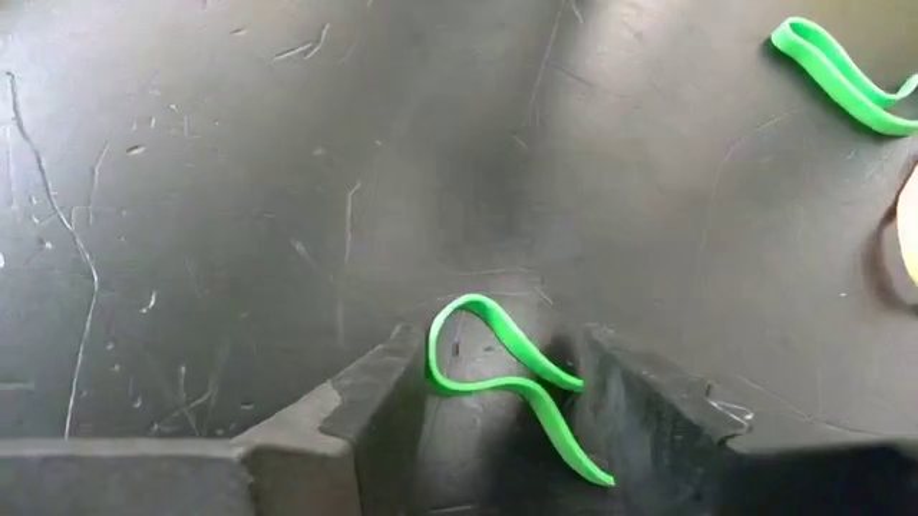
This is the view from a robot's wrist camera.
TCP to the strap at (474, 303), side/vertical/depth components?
0.3 inches left / 0.3 inches up / 0.2 inches forward.
